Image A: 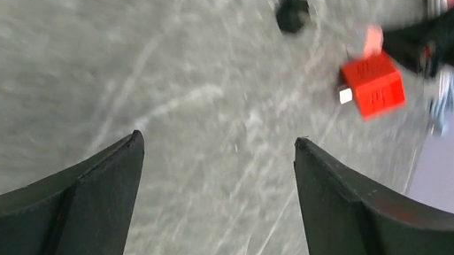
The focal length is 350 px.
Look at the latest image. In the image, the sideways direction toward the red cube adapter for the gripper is right.
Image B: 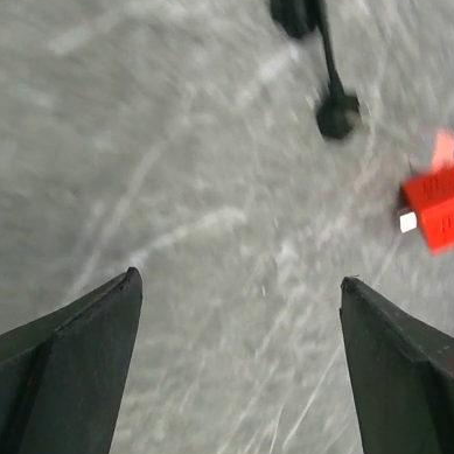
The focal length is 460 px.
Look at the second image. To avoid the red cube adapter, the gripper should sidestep left.
